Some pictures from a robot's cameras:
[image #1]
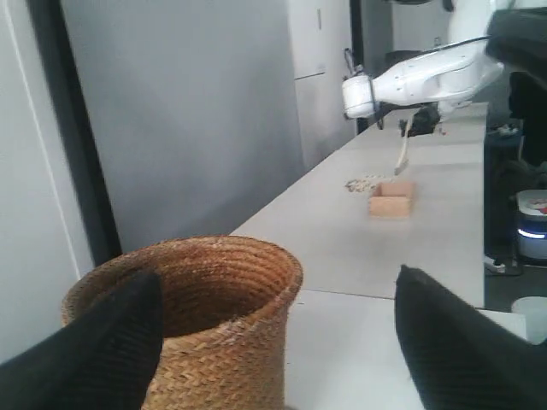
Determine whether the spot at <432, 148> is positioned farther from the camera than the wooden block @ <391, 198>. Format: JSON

{"value": true}

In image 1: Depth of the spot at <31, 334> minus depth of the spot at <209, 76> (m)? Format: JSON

{"value_m": -0.59}

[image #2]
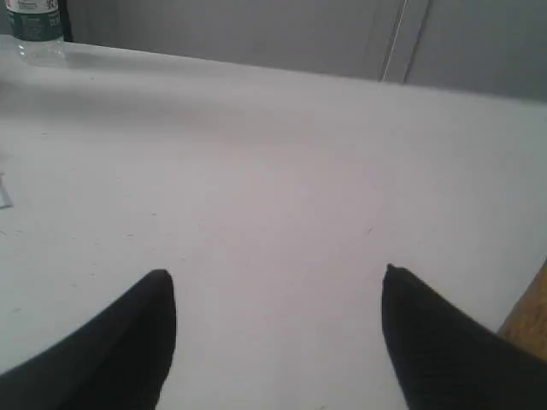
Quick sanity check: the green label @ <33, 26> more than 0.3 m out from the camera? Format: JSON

{"value": true}

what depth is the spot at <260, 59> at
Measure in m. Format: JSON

{"value_m": 0.95}

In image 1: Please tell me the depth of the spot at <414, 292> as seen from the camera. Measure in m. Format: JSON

{"value_m": 0.10}

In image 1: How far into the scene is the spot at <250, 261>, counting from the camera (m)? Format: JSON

{"value_m": 0.57}

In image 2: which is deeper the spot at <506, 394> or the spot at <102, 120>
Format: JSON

{"value": "spot at <102, 120>"}

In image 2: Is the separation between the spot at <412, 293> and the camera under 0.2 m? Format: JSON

{"value": true}

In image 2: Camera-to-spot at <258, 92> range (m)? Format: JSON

{"value_m": 0.65}

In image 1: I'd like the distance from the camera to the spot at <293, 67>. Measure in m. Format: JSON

{"value_m": 2.02}

